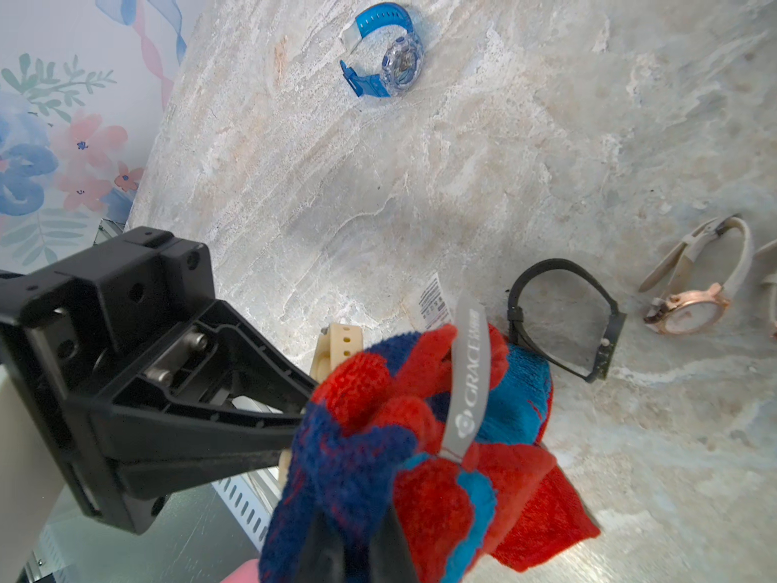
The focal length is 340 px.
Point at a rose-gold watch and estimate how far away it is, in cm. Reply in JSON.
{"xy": [682, 312], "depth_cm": 19.1}
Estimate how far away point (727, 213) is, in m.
0.199
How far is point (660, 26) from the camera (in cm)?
22.1
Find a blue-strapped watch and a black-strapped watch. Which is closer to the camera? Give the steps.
Blue-strapped watch: pixel (392, 82), depth ≈ 29.2 cm
Black-strapped watch: pixel (518, 337), depth ≈ 24.4 cm
Depths: 24.4 < 29.2
Closer to the camera: black-strapped watch
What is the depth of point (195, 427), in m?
0.115
